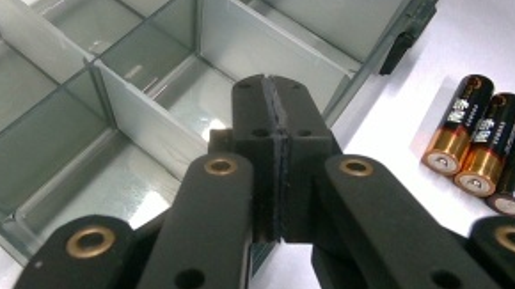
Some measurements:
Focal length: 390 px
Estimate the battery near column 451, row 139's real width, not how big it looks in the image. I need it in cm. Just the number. 1.2
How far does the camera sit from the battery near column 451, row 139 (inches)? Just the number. 6.0
